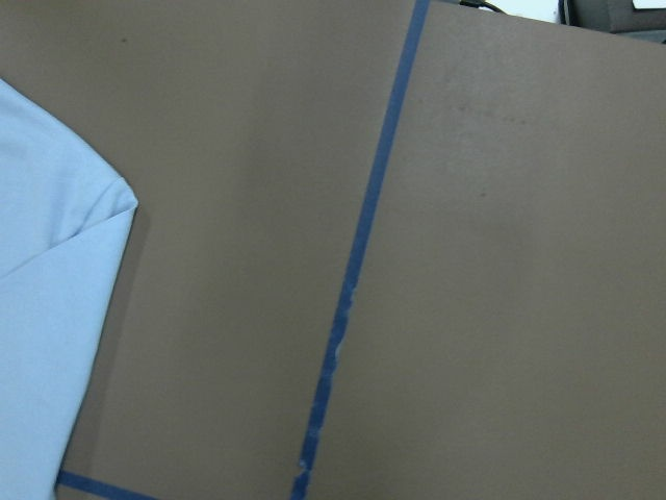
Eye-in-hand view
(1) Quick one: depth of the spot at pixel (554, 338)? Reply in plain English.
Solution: From where the picture was taken, the spot at pixel (554, 338) is about 32.9 cm away.
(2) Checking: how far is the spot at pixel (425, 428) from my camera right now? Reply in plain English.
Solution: From where the picture was taken, the spot at pixel (425, 428) is about 32.7 cm away.
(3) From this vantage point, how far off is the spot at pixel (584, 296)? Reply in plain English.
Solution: The spot at pixel (584, 296) appears at a camera distance of 33.0 cm.
